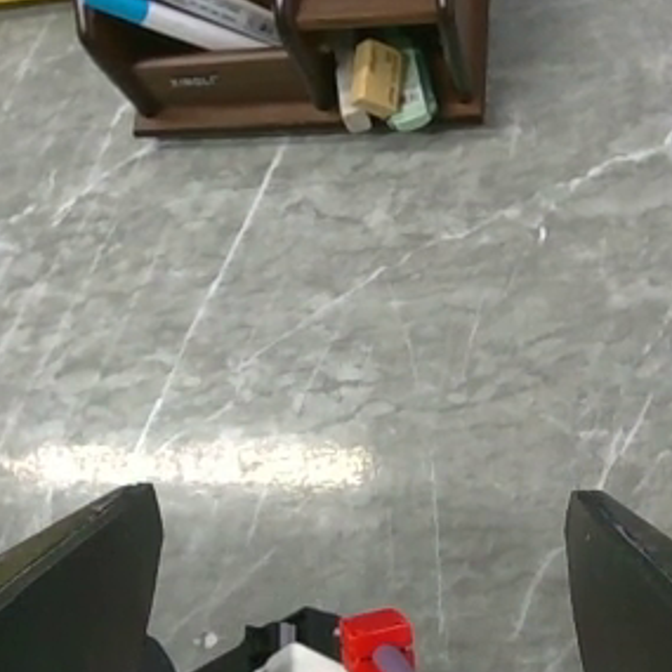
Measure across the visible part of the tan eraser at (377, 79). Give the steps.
Real span: about 3.7 cm
Edges: (377, 41), (377, 116)
Span in the image = 116 - 41 = 75 px
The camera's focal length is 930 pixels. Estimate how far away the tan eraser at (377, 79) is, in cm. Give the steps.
Depth = focal length * real span / span in the image = 930 * 3.7 / 75 = 45.9 cm
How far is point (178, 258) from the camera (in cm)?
51.4
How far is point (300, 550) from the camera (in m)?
0.46
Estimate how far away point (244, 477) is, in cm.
47.5
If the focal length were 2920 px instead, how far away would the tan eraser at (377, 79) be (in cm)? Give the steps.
Depth = focal length * real span / span in the image = 2920 * 3.7 / 75 = 144.1 cm
